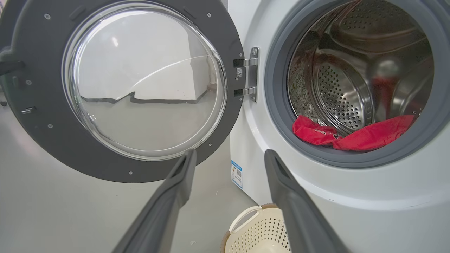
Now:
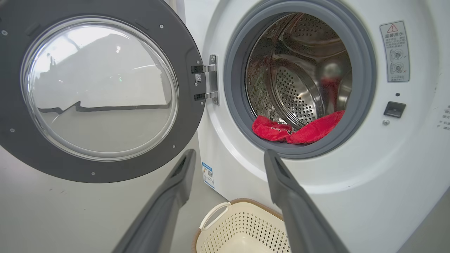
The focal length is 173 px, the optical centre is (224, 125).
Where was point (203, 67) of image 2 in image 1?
[244, 61]
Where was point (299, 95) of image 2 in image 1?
[343, 95]
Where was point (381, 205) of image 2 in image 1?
out of view
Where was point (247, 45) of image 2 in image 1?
[295, 36]
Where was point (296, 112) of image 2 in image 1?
[339, 114]
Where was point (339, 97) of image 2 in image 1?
[394, 100]
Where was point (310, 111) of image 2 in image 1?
[355, 114]
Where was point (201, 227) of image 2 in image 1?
[230, 230]
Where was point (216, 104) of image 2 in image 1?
[254, 101]
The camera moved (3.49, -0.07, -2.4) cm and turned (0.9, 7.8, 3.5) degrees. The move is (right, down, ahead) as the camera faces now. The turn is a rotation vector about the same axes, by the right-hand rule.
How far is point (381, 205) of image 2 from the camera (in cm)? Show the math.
Same point in image 1: out of view, so can't triangulate
Depth by eye ~ 27.1 cm
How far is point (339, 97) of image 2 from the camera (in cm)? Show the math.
Same point in image 1: (394, 100)
Lens distortion: too large to triangulate
Depth by eye ~ 57.7 cm
